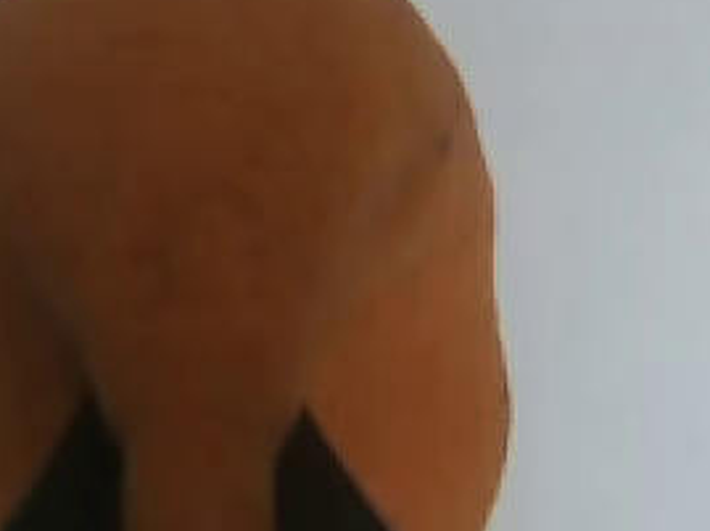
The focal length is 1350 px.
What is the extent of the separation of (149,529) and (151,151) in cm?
3.1

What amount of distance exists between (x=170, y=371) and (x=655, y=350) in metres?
0.152

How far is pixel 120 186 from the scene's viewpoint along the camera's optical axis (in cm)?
10.5

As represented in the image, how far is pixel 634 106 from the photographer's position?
218 mm

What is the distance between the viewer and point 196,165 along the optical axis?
10.6 cm

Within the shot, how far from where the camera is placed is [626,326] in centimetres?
23.4

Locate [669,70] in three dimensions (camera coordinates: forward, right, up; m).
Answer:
(0.215, 0.049, 0.031)

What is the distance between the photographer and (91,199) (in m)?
0.106

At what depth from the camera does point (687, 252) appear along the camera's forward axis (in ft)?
0.750

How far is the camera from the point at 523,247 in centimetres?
22.8

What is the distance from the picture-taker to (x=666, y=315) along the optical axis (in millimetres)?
233

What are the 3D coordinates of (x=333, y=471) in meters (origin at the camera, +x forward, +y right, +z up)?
(0.101, -0.002, -0.015)

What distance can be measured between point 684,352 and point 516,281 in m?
0.031

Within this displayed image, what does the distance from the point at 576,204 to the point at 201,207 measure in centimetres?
13.1

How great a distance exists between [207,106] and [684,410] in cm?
15.3

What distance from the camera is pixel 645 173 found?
8.77 inches

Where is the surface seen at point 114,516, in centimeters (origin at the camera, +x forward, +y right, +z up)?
(9.1, -1.6, -1.7)
